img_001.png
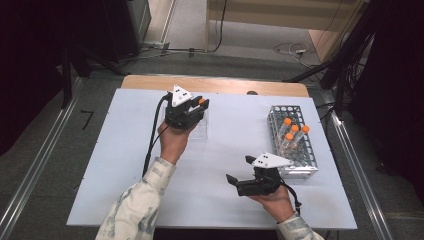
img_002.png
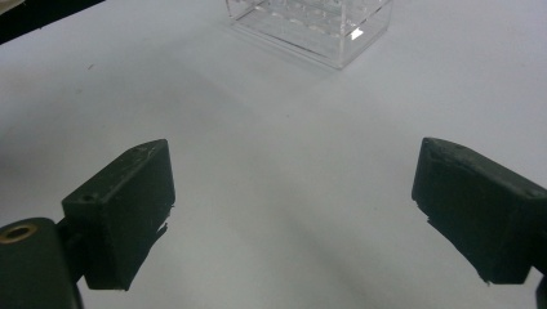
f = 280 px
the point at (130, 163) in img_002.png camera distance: 0.079 m
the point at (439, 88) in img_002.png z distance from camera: 0.224 m
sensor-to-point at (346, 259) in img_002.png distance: 0.154 m
